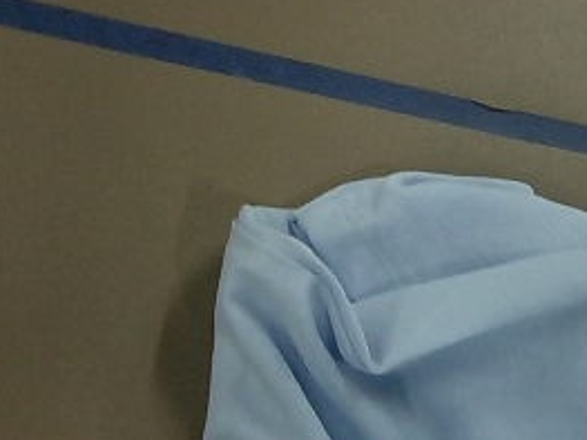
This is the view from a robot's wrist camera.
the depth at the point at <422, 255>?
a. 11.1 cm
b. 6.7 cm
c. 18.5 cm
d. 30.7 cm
d. 30.7 cm

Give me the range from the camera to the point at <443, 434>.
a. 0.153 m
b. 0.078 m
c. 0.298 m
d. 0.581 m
c. 0.298 m

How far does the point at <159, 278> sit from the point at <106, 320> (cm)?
1.9 cm.

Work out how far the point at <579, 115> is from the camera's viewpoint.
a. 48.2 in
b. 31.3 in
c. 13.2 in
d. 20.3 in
c. 13.2 in

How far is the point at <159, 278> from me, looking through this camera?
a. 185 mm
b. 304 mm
b. 304 mm

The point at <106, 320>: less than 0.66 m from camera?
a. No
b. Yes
b. Yes

